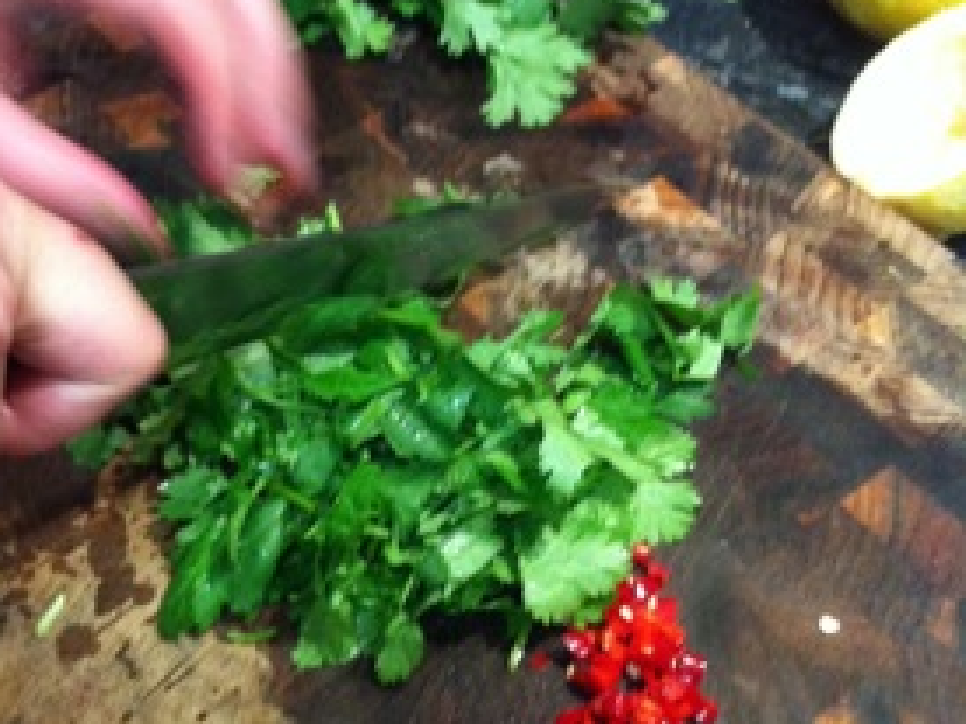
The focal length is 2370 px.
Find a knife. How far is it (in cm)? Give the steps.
Location: (351, 264)
Edge pixels: (155, 309), (635, 183)
Size in the image = sqrt((635 - 155)^2 + (309 - 183)^2) = 496 px
Actual size ≈ 14.7 cm
Distance = focal length * actual size / size in the image = 2370 * 14.7 / 496 = 70.2 cm
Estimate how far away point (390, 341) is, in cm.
71.4
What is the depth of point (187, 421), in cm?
70.7
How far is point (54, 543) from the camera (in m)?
0.700
